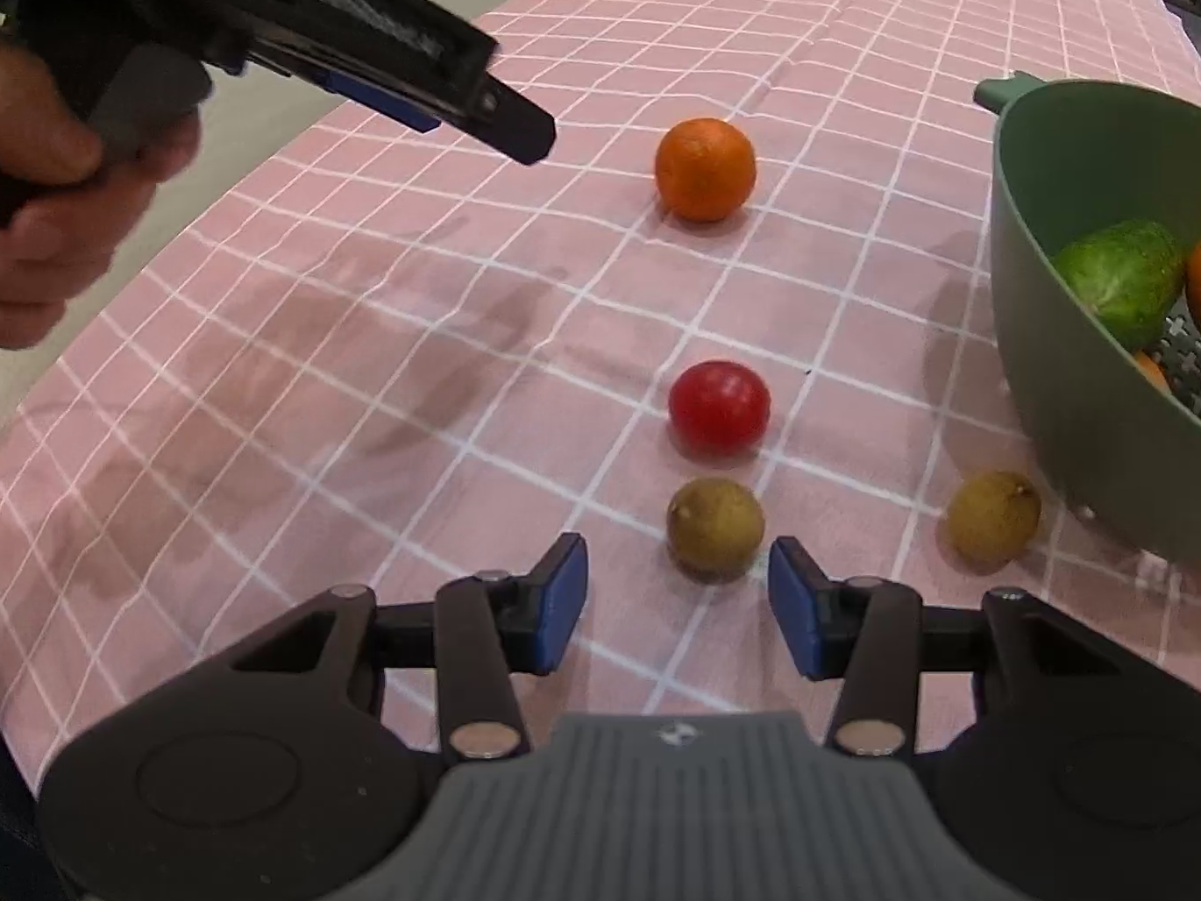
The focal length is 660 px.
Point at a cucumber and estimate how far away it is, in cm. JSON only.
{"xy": [1119, 283], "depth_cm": 12.8}
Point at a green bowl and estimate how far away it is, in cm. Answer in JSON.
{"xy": [1084, 436], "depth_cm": 14.3}
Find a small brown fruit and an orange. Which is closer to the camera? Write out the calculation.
Small brown fruit: pixel (716, 528), depth ≈ 16.4 cm
Orange: pixel (705, 169), depth ≈ 24.4 cm
Comparison: 16.4 < 24.4
Closer to the camera: small brown fruit
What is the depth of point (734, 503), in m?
0.167
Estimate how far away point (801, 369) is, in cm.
22.0
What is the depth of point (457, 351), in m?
0.235
